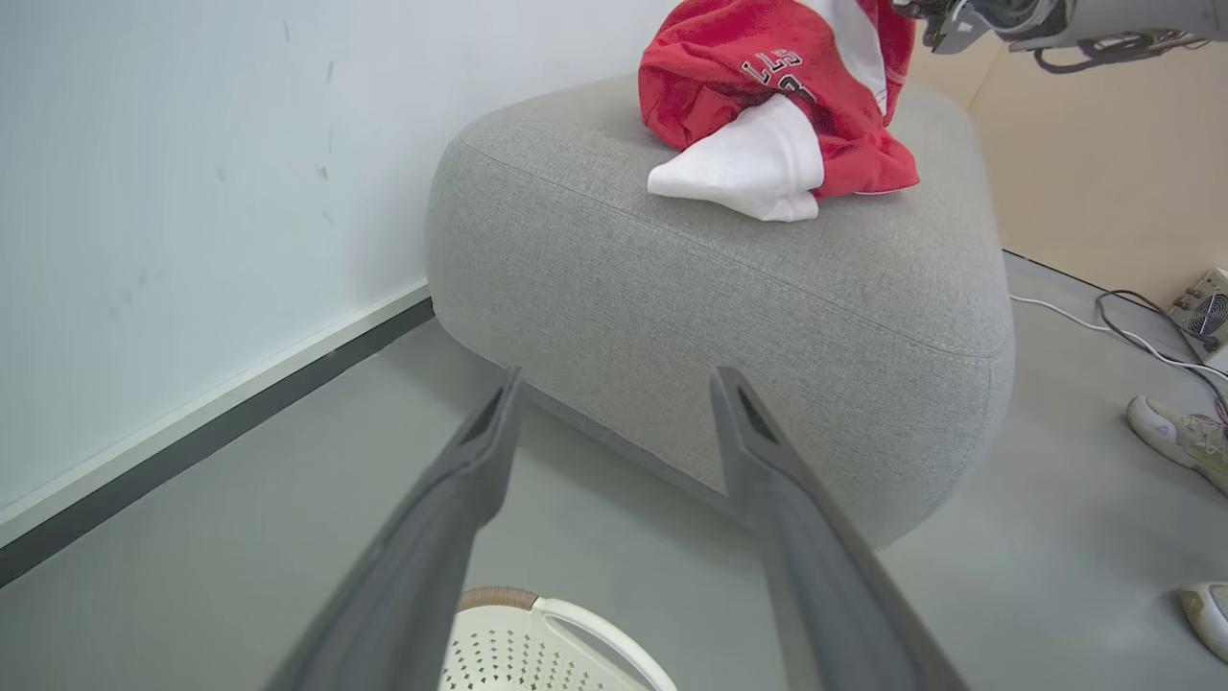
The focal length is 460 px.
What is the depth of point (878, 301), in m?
0.338
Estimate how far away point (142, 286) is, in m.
0.381
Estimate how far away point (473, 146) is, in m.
0.425
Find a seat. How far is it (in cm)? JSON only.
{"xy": [729, 317], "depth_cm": 36.2}
